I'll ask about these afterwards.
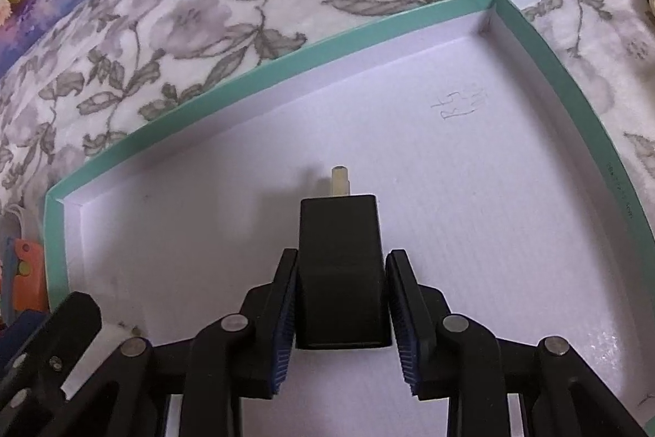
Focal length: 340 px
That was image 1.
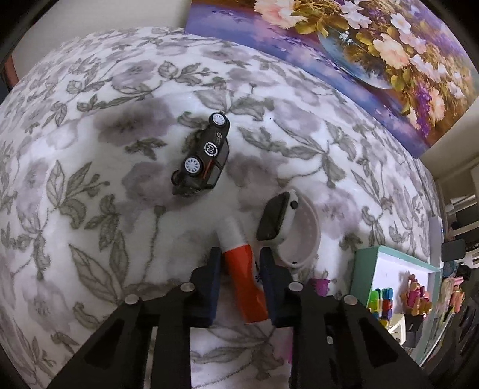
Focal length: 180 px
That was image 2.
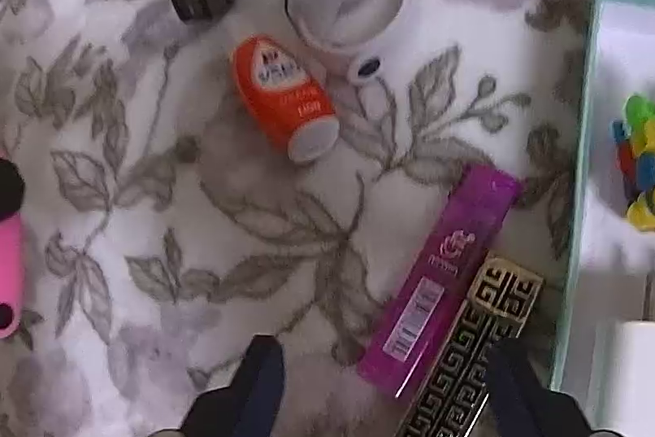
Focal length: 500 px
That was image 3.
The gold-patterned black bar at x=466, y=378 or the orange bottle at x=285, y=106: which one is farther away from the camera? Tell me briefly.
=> The orange bottle, I'd say.
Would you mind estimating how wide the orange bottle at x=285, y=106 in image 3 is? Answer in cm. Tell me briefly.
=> Best guess: 2.6 cm.
